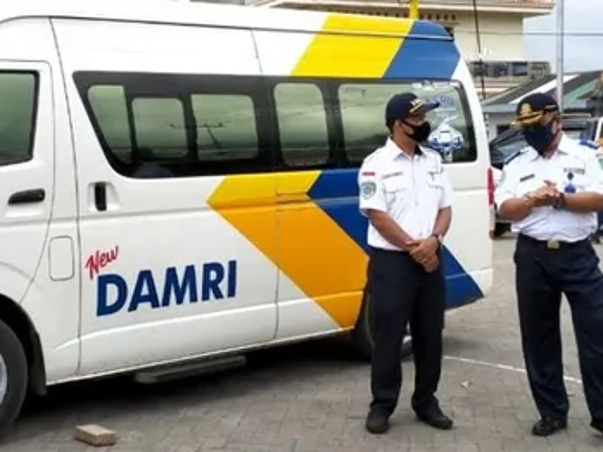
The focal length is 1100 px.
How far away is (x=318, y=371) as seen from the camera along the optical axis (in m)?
7.52

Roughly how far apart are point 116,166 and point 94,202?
0.25 m

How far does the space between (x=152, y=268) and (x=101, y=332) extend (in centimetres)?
47

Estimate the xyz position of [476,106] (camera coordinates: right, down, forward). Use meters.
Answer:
(1.29, -0.89, 8.18)

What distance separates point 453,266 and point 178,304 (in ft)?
7.74

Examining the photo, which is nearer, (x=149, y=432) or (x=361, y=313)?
(x=149, y=432)

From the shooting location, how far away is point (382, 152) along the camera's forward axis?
601 centimetres

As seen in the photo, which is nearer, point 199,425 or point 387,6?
point 199,425

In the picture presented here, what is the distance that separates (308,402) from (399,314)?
3.45 ft

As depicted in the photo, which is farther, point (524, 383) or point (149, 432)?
point (524, 383)

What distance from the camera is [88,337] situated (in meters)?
5.92

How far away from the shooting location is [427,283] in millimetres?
6079

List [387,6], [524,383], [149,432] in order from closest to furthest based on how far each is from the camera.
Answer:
[149,432] → [524,383] → [387,6]

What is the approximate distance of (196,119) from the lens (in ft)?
21.2

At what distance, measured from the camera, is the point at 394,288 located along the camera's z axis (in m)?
5.94

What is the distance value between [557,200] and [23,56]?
2860mm

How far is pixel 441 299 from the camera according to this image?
20.2 ft

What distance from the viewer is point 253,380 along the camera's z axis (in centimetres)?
725

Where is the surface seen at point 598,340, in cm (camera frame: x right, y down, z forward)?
(152, 59, 573)

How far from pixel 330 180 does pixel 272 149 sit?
0.51 metres

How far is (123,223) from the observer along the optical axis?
6008 millimetres

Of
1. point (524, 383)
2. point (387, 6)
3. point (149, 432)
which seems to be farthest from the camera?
point (387, 6)

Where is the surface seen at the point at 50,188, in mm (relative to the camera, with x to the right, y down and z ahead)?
(-1314, -195, 5705)
